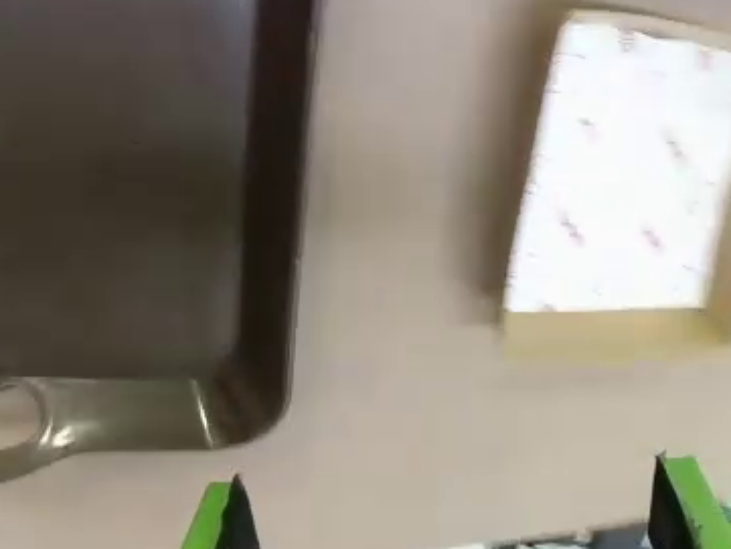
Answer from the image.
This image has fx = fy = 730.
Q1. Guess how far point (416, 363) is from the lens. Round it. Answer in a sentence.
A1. As far as I can tell, point (416, 363) is 13 inches from the camera.

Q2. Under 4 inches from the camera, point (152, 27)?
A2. no

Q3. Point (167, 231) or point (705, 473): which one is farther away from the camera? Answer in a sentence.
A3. When point (167, 231) and point (705, 473) are compared by camera distance, the farther is point (705, 473).

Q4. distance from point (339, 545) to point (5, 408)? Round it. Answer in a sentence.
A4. Taking depth into account, point (339, 545) and point (5, 408) are 7 inches apart.

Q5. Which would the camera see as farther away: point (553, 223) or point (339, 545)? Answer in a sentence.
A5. Of point (553, 223) and point (339, 545), the more remote from the camera is point (339, 545).

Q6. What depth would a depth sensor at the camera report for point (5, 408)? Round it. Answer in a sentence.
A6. Measured from the camera, point (5, 408) is 11 inches away.

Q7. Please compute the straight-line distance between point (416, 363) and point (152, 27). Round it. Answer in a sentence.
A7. distance from point (416, 363) to point (152, 27) is roughly 7 inches

